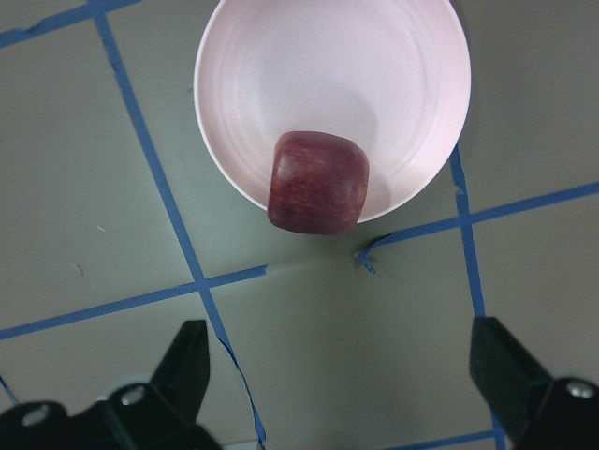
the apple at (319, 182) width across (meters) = 0.066
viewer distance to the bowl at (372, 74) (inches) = 13.1
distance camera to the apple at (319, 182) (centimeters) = 29.1
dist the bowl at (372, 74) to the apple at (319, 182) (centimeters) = 10.4
